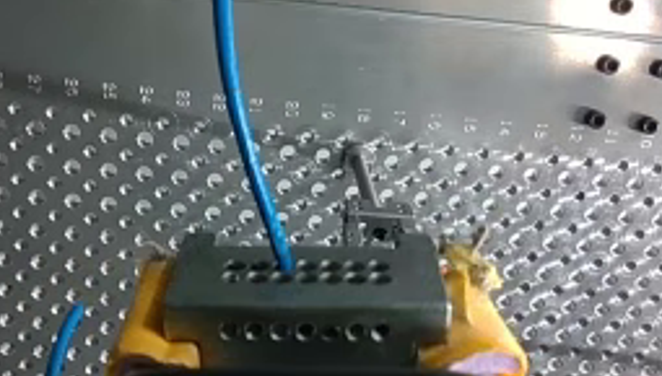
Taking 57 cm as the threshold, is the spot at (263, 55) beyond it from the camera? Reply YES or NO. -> NO
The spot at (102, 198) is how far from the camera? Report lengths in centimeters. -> 44.1 cm
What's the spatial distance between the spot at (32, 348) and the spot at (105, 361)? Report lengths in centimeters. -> 4.5 cm
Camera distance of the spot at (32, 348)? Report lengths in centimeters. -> 46.8 cm
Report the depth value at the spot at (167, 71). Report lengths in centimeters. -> 42.1 cm
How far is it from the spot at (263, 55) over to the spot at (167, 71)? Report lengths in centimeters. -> 5.2 cm
